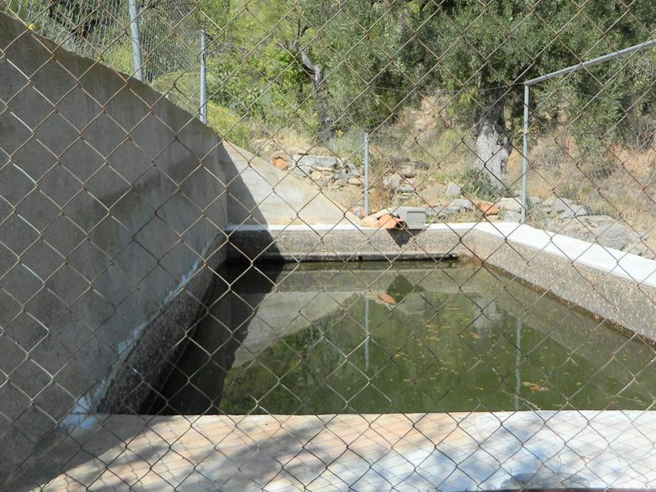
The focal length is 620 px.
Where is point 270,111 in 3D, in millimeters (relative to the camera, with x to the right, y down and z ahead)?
(-1185, -2806, 13278)

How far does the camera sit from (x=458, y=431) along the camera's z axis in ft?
6.48

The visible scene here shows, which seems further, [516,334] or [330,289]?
[330,289]

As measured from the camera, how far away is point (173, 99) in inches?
250

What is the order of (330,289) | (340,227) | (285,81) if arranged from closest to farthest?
(330,289), (340,227), (285,81)

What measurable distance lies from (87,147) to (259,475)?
157 centimetres

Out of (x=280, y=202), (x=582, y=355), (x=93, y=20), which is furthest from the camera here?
(x=280, y=202)

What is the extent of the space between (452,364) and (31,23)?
3.00 m

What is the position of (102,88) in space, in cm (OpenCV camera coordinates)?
(-104, -73, 301)

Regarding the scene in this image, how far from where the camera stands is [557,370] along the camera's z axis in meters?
3.84

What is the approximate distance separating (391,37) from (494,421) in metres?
8.76

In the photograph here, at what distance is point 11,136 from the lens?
1.89 meters

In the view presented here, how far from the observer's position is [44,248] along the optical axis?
81.8 inches

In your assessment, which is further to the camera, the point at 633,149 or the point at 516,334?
the point at 633,149

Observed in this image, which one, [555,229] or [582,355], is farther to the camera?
[555,229]

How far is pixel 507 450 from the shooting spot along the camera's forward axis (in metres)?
1.81

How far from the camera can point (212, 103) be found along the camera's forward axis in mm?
11315

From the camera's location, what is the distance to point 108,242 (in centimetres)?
287

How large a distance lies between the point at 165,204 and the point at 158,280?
27.2 inches

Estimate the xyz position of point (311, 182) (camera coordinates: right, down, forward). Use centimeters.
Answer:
(-28, -109, 1093)

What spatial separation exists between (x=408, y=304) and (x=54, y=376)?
4215 millimetres

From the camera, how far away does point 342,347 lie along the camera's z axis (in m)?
4.74

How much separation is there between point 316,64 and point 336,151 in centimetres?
379
